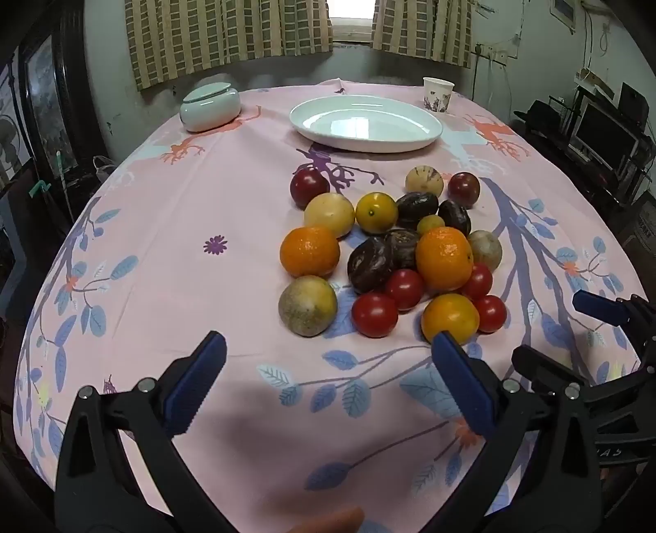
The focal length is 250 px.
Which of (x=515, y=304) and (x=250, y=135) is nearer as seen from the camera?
(x=515, y=304)

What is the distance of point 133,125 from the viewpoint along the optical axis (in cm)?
89.8

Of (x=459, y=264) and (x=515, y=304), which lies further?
(x=515, y=304)

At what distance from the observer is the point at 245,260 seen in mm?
215

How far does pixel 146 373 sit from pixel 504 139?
2.142 ft

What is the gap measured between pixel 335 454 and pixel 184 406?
0.10 metres

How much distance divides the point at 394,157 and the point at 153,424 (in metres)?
0.36

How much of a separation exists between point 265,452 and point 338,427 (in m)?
0.05

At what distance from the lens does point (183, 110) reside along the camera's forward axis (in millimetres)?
390

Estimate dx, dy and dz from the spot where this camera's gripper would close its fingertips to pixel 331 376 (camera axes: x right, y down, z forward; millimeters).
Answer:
(2, 40, 18)

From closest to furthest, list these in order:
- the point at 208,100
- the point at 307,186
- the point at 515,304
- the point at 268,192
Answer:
1. the point at 515,304
2. the point at 307,186
3. the point at 268,192
4. the point at 208,100

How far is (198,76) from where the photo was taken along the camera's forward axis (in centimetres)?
81.8

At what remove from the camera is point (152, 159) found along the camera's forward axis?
13.93 inches

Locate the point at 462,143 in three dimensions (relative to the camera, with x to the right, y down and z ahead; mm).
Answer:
(238, -208, 367)

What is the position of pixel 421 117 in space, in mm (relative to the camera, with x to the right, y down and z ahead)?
(175, -267, 392)

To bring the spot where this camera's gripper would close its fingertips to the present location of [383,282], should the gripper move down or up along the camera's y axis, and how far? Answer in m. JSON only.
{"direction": "up", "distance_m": 0.019}

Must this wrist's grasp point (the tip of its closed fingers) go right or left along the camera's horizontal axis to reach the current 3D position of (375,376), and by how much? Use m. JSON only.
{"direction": "right", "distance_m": 0.030}

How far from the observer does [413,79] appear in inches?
36.31

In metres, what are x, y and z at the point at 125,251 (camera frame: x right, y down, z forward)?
(-0.228, -0.010, 0.217)

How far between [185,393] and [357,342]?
0.386ft

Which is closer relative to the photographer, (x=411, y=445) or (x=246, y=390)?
(x=411, y=445)

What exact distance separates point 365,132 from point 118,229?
397 mm

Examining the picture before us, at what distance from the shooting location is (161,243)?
0.23m

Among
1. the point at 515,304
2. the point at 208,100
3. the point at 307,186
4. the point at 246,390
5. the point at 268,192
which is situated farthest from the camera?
the point at 208,100

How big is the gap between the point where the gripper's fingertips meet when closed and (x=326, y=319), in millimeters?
31

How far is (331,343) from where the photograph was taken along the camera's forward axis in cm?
16.4

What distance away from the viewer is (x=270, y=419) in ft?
0.43
